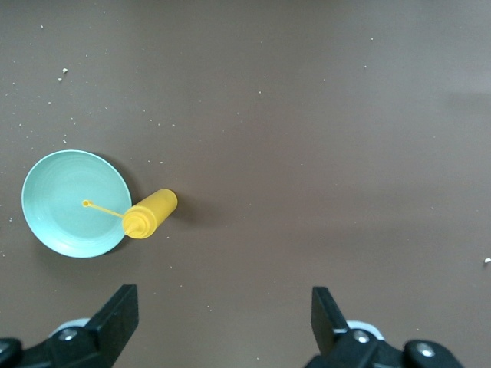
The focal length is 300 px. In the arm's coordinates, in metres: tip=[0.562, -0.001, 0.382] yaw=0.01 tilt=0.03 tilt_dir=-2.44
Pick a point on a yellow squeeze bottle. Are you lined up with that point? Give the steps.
Yellow squeeze bottle: pixel (146, 216)
Where the gripper would land: (244, 189)
Offset right in the picture ≈ -0.131 m
Offset up in the picture ≈ -0.015 m
Picture right, in the arm's axes = (cos(yaw), sin(yaw)) = (cos(0.01), sin(0.01)) = (1.000, 0.010)
Picture up, in the arm's axes = (-sin(yaw), cos(yaw)) = (-0.010, 1.000)
Move = offset right × picture right + offset up × picture up = -0.131 × (1.000, 0.010) + (-0.015) × (-0.010, 1.000) = (-0.131, -0.016) m
Goal = tip + move = (0.562, -0.001) + (-0.131, -0.016) = (0.431, -0.017) m
Distance to move = √((-0.131)² + (-0.016)²) = 0.132 m
Lined up (within 0.02 m)? 0.132 ≥ 0.02, so no
